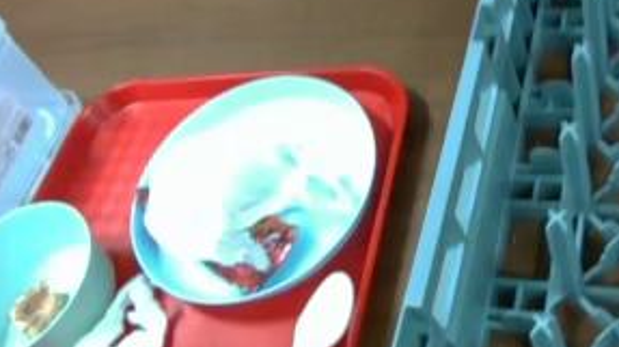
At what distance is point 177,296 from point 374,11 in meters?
0.28

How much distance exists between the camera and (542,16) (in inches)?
18.97

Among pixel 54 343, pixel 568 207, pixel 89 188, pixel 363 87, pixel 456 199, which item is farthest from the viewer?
pixel 89 188

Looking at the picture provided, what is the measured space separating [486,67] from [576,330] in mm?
156

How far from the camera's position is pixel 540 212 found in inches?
15.98

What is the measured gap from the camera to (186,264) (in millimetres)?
498

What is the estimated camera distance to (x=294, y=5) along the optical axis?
0.63 metres

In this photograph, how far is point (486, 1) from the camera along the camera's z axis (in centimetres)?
39.7

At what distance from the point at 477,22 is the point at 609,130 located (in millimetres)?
112

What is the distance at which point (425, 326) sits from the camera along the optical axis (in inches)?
12.69

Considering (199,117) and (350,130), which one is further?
(199,117)

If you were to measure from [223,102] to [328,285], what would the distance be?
18.6 centimetres

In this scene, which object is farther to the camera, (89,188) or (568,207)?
(89,188)

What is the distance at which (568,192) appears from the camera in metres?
0.38

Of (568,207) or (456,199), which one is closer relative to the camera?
(456,199)

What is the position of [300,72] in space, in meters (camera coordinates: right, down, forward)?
(-0.004, -0.078, 0.547)

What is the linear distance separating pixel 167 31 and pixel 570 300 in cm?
45.8

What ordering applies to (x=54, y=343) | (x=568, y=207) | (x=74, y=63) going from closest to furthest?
(x=568, y=207) → (x=54, y=343) → (x=74, y=63)

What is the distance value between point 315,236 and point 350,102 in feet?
0.33

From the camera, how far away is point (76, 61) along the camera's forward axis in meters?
0.70

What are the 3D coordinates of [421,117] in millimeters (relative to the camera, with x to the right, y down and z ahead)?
(82, -40, 497)

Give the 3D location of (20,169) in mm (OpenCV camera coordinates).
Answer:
(-227, -3, 604)

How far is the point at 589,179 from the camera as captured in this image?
1.219 feet
